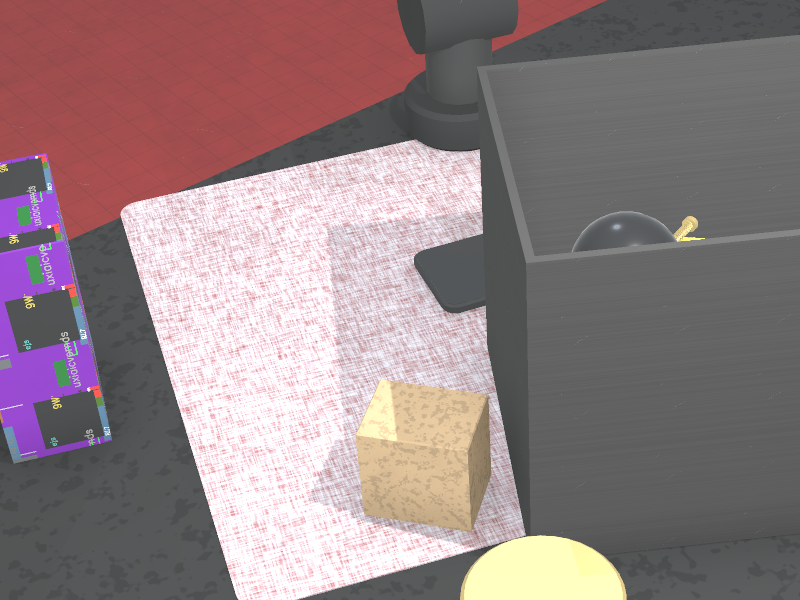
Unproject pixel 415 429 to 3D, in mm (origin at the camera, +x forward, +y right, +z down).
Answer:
(910, 9, 76)

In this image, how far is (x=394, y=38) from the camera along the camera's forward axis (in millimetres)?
2701

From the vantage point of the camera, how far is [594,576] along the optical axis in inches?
29.39

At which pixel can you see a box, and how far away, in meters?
(424,454), 0.904 meters

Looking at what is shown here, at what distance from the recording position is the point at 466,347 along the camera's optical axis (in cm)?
107.2

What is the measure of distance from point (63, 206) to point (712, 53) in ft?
5.179

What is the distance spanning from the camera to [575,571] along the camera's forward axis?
75.0 cm

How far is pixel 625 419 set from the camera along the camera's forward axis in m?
0.850

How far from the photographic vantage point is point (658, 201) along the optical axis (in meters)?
1.002

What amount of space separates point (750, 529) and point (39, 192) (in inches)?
18.78

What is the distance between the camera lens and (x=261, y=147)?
8.037 ft

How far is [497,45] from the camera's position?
2.659 metres

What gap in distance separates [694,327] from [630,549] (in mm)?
167

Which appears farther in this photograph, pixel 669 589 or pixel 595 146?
pixel 595 146

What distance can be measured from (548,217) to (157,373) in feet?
0.957

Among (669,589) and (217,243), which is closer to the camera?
(669,589)

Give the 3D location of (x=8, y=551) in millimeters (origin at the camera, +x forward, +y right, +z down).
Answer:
(949, -239, 154)
